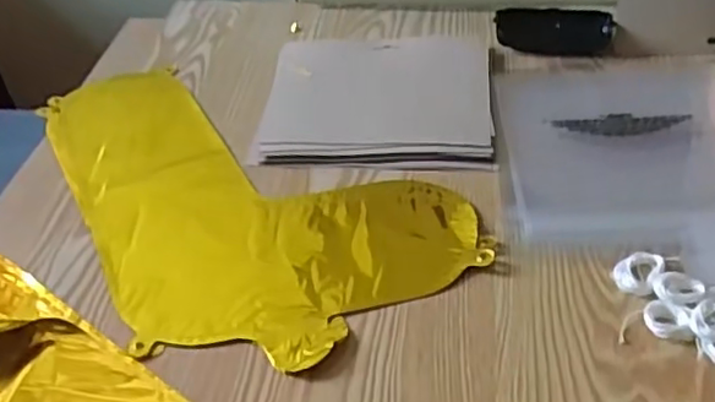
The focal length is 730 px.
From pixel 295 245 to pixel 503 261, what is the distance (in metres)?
0.15

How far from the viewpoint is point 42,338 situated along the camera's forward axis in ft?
1.60

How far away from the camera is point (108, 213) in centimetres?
58.6

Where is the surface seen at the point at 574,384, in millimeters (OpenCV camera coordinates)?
(128, 108, 432)

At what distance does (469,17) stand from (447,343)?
0.45m

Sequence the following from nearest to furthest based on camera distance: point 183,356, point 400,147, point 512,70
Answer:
1. point 183,356
2. point 400,147
3. point 512,70

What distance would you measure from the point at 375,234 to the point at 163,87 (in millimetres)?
309

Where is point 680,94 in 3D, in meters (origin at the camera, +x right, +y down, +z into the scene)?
(0.286, -0.094, 0.652)

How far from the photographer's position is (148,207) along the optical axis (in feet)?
1.93

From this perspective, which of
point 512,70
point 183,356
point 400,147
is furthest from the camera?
point 512,70

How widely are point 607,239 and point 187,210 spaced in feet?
1.05

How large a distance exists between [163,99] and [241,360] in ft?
1.10

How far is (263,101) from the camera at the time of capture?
692mm

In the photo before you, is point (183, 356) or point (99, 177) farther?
point (99, 177)

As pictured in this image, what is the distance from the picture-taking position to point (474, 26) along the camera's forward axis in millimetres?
787

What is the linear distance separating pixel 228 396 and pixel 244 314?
6.4cm

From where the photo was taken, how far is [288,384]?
448mm

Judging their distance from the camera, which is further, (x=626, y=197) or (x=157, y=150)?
(x=157, y=150)

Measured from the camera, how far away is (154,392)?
44.9 centimetres

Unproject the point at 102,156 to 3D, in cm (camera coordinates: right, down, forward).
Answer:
(-22.8, -4.0, 65.7)

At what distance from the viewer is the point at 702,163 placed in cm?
57.8

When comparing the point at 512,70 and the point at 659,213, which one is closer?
the point at 659,213

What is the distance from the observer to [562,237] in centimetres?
52.9
